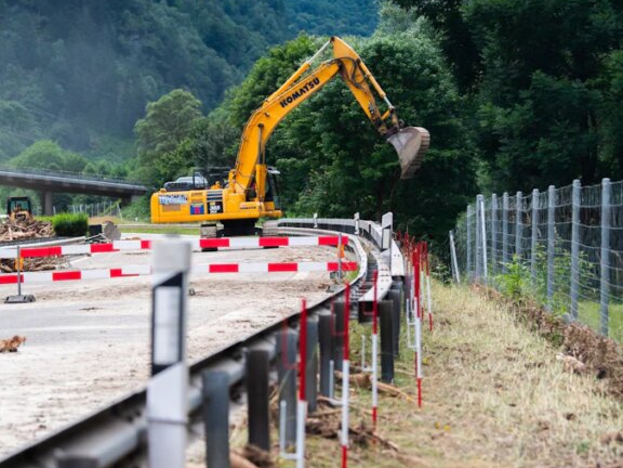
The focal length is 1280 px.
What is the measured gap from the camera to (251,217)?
1587 inches

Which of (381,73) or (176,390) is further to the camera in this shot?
(381,73)

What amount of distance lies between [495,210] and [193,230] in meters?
27.6

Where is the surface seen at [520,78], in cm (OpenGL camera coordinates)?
(670, 498, -4147)

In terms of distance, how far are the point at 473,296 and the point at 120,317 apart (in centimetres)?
728

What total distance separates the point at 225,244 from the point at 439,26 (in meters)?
25.7

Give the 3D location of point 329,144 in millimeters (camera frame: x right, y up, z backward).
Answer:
(767, 3859, -55457)

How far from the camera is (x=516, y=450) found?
24.7 feet

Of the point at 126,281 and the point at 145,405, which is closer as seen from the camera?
the point at 145,405

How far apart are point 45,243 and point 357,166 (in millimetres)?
19229

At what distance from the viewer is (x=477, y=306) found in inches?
718

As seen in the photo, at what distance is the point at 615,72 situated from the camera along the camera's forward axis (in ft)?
124

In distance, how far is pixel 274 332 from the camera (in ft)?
25.7

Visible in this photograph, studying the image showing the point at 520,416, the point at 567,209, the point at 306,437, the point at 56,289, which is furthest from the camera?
the point at 56,289

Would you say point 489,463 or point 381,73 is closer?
point 489,463

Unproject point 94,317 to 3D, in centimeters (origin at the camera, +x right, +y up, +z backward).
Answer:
(-270, -104, -1583)

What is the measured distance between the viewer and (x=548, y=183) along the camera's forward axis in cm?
4030

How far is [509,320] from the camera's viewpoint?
15.8 metres

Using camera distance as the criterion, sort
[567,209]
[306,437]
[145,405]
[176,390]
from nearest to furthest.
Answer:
[176,390]
[145,405]
[306,437]
[567,209]

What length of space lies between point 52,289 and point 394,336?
546 inches

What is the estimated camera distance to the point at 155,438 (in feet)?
13.6

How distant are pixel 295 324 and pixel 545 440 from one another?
1.68 m

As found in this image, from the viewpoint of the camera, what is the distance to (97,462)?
134 inches
